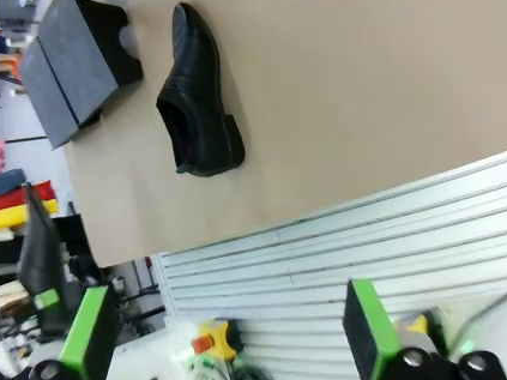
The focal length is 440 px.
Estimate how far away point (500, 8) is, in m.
0.331
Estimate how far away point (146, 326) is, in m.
3.062
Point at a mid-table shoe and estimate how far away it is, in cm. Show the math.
Pixel: (197, 94)
Endpoints: (157, 100), (219, 83)
Size in the image = sqrt((219 - 157)^2 + (100 - 83)^2) = 64 px
Physical size ≈ 9.4 cm
Depth = focal length * physical size / size in the image = 440 * 9.4 / 64 = 64.6 cm
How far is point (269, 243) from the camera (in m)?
0.828
